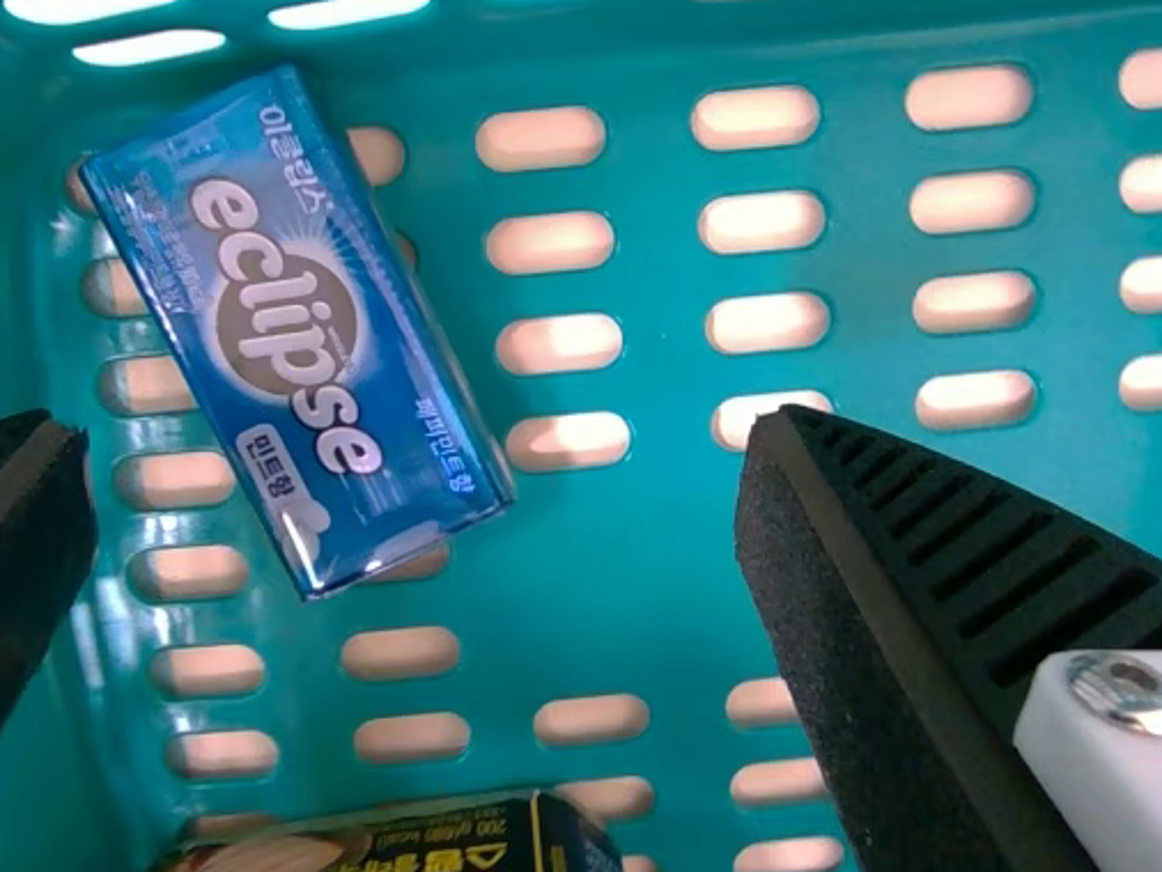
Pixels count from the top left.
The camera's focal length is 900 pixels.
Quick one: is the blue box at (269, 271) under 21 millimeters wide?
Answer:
Nope.
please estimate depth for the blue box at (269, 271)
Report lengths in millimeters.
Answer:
Somewhere near 139 millimeters.
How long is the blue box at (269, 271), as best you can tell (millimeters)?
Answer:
It's 77 millimeters long.
